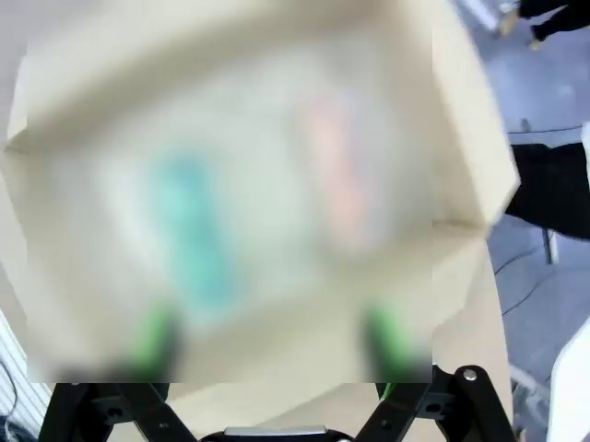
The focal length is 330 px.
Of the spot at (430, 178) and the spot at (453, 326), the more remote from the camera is the spot at (453, 326).
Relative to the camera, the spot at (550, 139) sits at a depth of 61.0in.
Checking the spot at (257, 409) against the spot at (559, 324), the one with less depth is the spot at (257, 409).
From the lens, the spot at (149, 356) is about 4.0in away.
